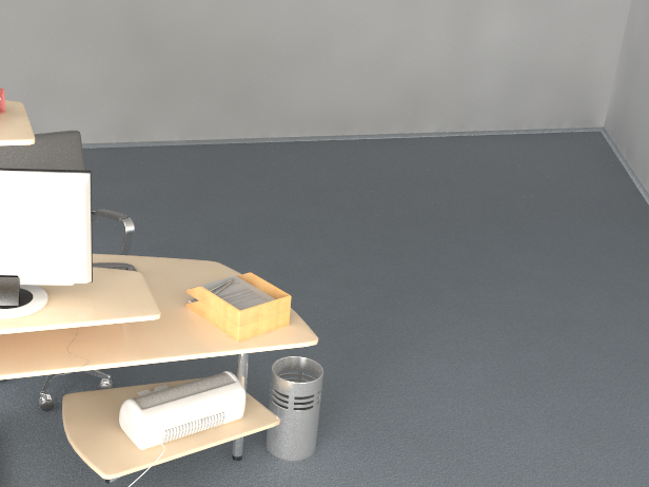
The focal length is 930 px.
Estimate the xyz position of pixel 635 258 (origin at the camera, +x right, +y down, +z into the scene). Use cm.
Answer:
(200, 10, 612)

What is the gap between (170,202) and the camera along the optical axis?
249 inches

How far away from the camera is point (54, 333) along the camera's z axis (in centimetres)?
307

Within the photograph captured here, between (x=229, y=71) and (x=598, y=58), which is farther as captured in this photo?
(x=598, y=58)

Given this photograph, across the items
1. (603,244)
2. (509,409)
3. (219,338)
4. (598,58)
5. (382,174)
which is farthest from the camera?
(598,58)

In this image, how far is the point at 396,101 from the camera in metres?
8.16

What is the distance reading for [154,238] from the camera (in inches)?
226

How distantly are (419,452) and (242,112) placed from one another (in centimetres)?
437

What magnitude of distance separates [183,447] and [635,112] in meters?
5.90

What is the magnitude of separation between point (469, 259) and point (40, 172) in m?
3.53

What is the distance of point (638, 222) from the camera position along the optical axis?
6.76 meters

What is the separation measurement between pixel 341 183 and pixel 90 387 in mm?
3295

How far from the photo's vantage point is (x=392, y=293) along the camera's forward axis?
5.31 metres

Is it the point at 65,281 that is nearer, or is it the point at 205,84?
the point at 65,281

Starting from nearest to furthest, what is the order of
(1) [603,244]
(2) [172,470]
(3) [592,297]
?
(2) [172,470] < (3) [592,297] < (1) [603,244]

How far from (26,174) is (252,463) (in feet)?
5.08

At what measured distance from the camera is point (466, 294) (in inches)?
212

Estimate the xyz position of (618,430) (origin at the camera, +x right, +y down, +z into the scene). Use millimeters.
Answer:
(1307, 833, 4203)

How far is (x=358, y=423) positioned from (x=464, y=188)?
343 centimetres

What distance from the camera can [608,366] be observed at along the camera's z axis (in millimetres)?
4750

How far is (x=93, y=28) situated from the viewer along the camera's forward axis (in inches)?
274

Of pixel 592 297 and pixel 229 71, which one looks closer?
pixel 592 297

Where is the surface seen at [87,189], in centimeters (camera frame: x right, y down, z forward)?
(-73, -17, 285)
